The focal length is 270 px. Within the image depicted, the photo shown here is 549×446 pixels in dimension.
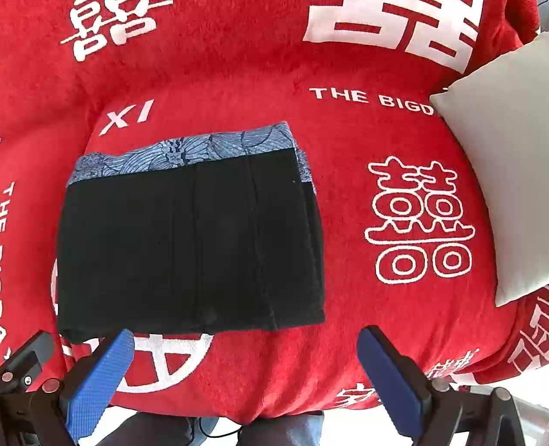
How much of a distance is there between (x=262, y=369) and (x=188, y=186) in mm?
203

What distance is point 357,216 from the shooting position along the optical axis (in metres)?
0.302

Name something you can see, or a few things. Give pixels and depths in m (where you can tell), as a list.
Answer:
- red sofa cover [338,347]: 0.266 m
- pale cushion [524,161]

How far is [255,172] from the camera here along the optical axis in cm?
23.4

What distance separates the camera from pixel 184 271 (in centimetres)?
21.4

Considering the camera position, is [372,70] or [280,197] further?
[372,70]

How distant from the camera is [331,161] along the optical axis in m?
0.324

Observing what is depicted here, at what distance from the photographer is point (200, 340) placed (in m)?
0.255

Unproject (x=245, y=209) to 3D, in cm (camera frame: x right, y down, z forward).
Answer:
(-2.4, -1.2, 22.9)

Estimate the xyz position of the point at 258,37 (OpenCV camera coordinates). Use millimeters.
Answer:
(-14, -262, 308)

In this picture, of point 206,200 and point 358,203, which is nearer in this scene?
point 206,200

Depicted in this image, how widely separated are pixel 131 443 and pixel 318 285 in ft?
1.128

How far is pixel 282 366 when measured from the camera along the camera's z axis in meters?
0.256

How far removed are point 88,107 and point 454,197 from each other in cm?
60.0

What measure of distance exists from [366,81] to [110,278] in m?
0.449

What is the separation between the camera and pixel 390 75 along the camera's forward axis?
1.231ft

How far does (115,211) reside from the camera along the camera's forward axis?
8.83 inches
